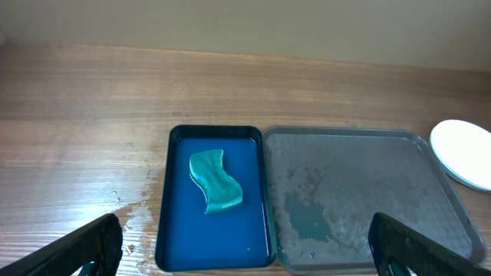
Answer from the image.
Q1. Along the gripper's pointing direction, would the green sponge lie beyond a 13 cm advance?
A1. yes

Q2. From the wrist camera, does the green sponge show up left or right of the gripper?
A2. left

